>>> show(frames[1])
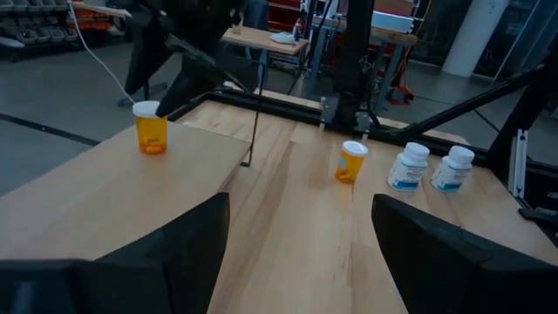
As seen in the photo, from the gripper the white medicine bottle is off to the right.
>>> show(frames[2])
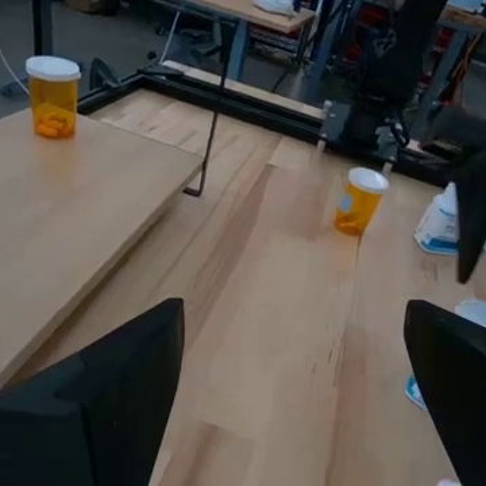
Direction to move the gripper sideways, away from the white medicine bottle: left.
